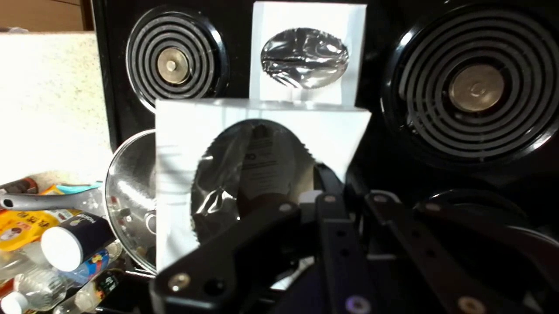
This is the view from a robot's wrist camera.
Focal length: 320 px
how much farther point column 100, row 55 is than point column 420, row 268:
461 millimeters
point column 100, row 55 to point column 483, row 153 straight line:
617 millimeters
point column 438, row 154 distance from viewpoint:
464 millimeters
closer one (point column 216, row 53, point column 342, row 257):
Point column 342, row 257
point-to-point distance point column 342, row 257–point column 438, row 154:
432 millimeters
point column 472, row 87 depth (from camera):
420 millimeters
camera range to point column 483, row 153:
439 millimeters
